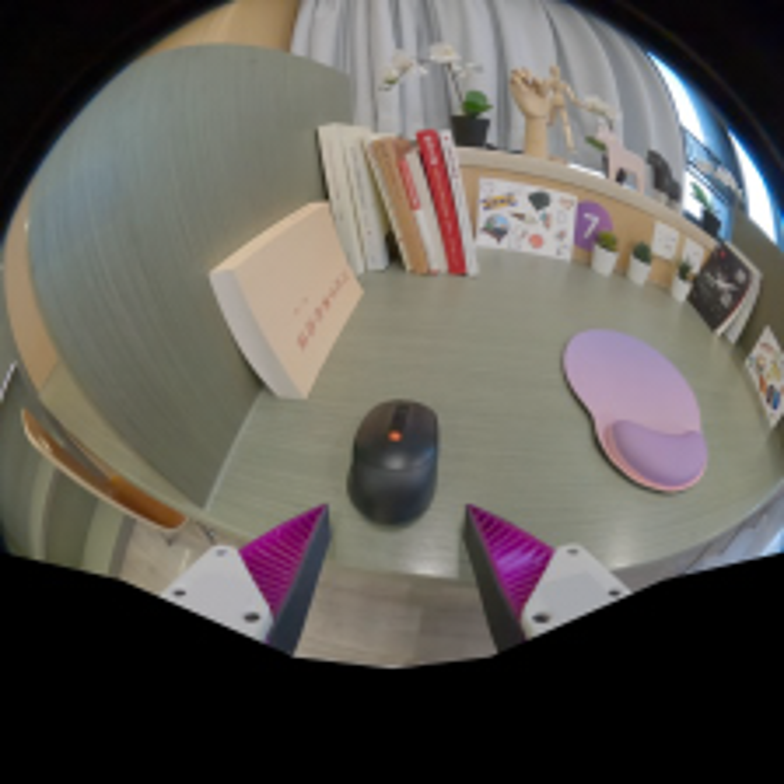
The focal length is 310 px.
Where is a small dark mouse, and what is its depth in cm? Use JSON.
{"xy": [397, 446], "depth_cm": 21.2}
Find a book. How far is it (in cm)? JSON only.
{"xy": [288, 295], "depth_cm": 28.1}
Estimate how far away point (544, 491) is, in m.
0.218
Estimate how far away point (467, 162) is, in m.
0.457
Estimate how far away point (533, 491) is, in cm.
21.9
